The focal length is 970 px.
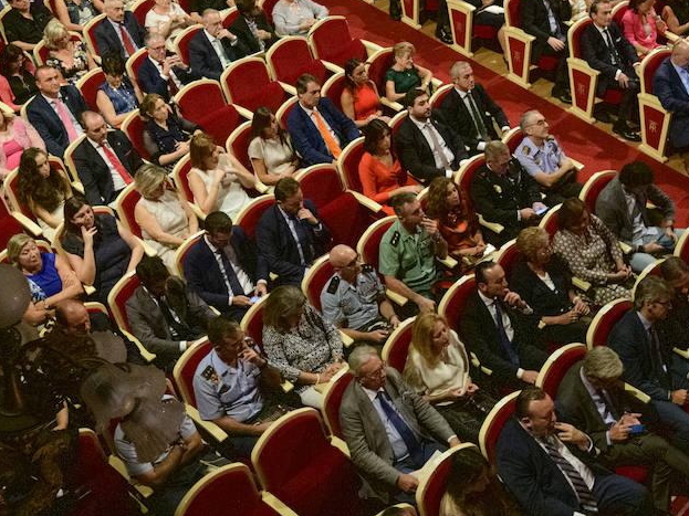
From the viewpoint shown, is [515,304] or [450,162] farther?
[450,162]

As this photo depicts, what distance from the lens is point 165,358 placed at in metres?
4.60

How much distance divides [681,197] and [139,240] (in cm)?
335

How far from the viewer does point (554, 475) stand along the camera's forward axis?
3.91 metres

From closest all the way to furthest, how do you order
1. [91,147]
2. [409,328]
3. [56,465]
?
1. [56,465]
2. [409,328]
3. [91,147]

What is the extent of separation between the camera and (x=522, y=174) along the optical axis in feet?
17.8

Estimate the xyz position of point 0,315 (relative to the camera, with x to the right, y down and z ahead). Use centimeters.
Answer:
(-55, 9, 160)

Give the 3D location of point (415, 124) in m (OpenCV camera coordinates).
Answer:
(0.41, -0.77, 5.49)

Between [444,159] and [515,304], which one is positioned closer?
[515,304]

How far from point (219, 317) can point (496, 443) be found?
1330 mm

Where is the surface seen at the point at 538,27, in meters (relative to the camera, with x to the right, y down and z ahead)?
(1.40, -1.67, 6.87)

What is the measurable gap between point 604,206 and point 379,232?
121 centimetres

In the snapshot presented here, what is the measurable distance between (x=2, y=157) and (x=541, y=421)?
352 centimetres

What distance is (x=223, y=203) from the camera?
547cm

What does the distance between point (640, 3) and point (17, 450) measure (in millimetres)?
5865

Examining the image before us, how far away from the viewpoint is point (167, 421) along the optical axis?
1.70 m

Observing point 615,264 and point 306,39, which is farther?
point 306,39

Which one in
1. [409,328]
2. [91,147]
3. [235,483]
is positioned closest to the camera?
[235,483]

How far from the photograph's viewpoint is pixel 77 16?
23.6 feet

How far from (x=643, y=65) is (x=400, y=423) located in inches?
128

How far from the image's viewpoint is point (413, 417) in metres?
4.14

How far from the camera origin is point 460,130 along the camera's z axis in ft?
19.2

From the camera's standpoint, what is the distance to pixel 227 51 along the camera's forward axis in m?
6.72
